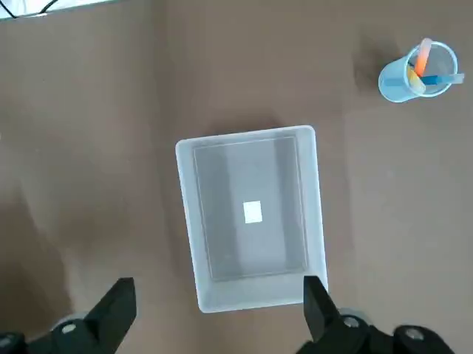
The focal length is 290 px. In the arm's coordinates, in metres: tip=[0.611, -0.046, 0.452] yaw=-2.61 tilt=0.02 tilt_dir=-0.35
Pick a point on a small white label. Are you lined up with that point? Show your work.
Small white label: pixel (252, 212)
Spot straight below the gripper: (237, 183)
Offset right in the image ~ 0.032 m
Offset up in the image ~ -0.063 m
Image right, in the arm's axes = (cos(yaw), sin(yaw)) = (cos(-2.61), sin(-2.61)) = (-0.862, -0.507)
Image up, in the arm's axes = (-sin(yaw), cos(yaw)) = (0.507, -0.862)
Move = offset right * image right + offset up * image up = 0.032 * (-0.862, -0.507) + (-0.063) * (0.507, -0.862) = (-0.060, 0.038) m
New position = tip + move = (0.611, -0.046) + (-0.060, 0.038) = (0.551, -0.008) m
Length of the move = sqrt((-0.060)**2 + 0.038**2) = 0.071 m
Lined up (within 0.02 m)? 0.071 >= 0.02, so no
